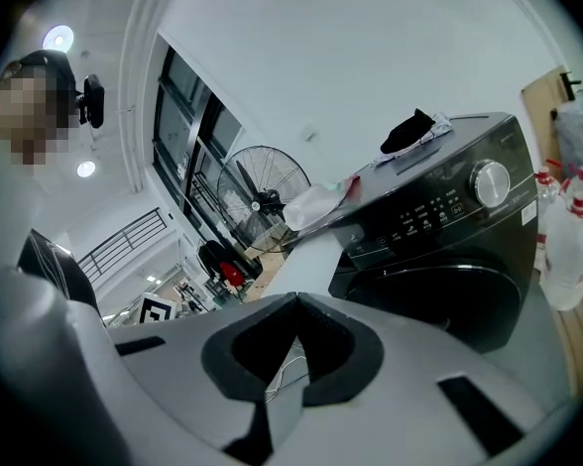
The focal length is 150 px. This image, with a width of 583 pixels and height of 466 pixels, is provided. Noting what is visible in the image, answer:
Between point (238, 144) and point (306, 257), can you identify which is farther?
point (238, 144)

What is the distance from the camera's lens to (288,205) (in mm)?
424

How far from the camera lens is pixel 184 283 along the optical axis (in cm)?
453.2

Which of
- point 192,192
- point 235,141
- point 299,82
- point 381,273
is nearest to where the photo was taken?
point 381,273

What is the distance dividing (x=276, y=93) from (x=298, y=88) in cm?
18.6

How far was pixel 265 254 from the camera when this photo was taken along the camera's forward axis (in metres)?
1.75

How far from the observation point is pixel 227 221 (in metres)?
2.67

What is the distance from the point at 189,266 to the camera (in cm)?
464.4

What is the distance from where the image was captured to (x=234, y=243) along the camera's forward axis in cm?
323.5

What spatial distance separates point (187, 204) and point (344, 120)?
14.267ft

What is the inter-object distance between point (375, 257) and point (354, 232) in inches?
2.71

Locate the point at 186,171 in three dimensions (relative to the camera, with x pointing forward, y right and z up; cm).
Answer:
(247.1, -207.6, 118.6)

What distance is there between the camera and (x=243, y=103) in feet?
3.17

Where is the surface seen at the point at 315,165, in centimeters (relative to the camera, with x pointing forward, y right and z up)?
(100.3, 17.4, 48.9)

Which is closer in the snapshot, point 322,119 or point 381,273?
point 381,273

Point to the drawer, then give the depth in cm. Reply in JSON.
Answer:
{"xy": [315, 256], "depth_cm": 35.0}

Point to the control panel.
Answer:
(454, 206)

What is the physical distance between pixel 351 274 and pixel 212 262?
3.40 metres

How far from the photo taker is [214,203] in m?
2.68
